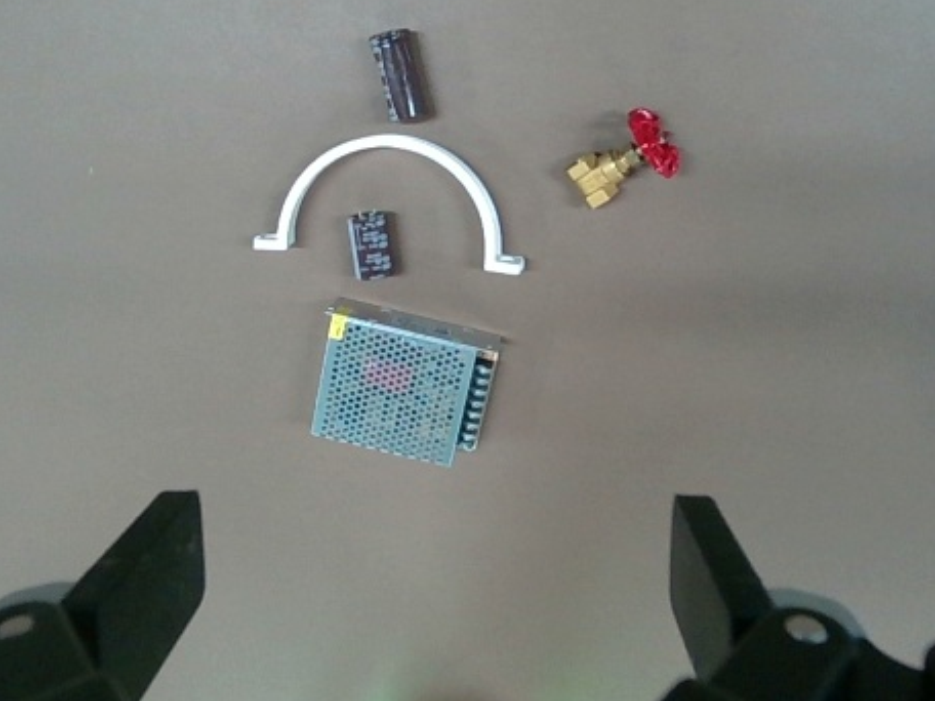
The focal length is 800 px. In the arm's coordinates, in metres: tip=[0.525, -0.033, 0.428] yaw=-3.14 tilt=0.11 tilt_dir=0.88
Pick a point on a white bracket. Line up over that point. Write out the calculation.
White bracket: pixel (501, 261)
Spot straight below the gripper: (514, 220)
Error right in the image ≈ -0.009 m
Error up in the image ≈ -0.027 m
Image right, in the arm's axes = (cos(yaw), sin(yaw)) = (cos(-3.14), sin(-3.14)) = (-1.000, -0.002)
Image up, in the arm's axes = (-sin(yaw), cos(yaw)) = (0.002, -1.000)
Move = error right · image right + error up · image up = -0.009 · (-1.000, -0.002) + (-0.027) · (0.002, -1.000) = (0.009, 0.027) m
New position = tip + move = (0.525, -0.033) + (0.009, 0.027) = (0.534, -0.006) m
Distance to move = √(0.009² + 0.027²) = 0.028 m
Lined up before moving (within 0.02 m)? 0.028 ≥ 0.02, so no
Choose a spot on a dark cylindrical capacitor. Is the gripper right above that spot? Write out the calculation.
Dark cylindrical capacitor: pixel (394, 46)
Spot straight below the gripper: (514, 220)
Error right in the image ≈ -0.080 m
Error up in the image ≈ 0.126 m
Image right, in the arm's axes = (cos(yaw), sin(yaw)) = (cos(-3.14), sin(-3.14)) = (-1.000, -0.002)
Image up, in the arm's axes = (-sin(yaw), cos(yaw)) = (0.002, -1.000)
Move = error right · image right + error up · image up = -0.080 · (-1.000, -0.002) + 0.126 · (0.002, -1.000) = (0.080, -0.126) m
New position = tip + move = (0.525, -0.033) + (0.080, -0.126) = (0.605, -0.159) m
Distance to move = √(0.080² + (-0.126)²) = 0.149 m
Lined up (within 0.02 m)? 0.149 ≥ 0.02, so no
